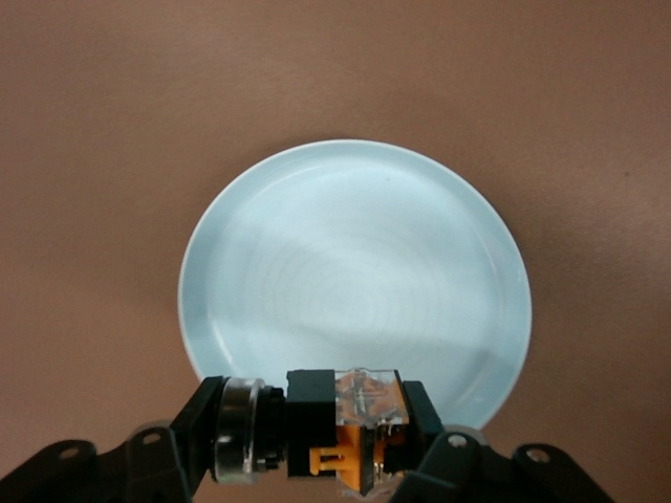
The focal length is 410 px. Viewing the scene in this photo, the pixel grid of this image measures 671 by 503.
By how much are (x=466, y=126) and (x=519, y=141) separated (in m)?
0.027

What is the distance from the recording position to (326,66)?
201 millimetres

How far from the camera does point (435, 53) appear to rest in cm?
19.4

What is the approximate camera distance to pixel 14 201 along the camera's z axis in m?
0.240

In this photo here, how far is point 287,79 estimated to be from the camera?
205 millimetres

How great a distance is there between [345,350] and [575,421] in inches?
5.45

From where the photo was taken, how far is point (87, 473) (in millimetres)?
102

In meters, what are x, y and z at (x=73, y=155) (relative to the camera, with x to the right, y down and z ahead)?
(-0.150, -0.057, 0.228)

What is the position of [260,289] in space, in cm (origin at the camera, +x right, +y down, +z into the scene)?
(-4.4, 1.9, 22.8)

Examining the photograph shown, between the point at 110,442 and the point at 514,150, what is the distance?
1.023 feet

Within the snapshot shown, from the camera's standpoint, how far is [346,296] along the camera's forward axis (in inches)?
8.77

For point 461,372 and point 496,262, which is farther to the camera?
point 461,372

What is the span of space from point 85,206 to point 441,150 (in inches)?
8.01

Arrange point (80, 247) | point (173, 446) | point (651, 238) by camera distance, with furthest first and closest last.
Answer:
point (80, 247) → point (651, 238) → point (173, 446)

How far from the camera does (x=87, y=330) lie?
0.838 feet

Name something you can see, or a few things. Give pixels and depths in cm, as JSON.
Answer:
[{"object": "light blue plate", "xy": [356, 262], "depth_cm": 21.8}, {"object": "orange switch", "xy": [356, 435], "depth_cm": 12.4}]

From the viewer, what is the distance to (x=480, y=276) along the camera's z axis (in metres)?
0.207

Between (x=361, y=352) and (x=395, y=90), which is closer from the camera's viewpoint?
(x=395, y=90)
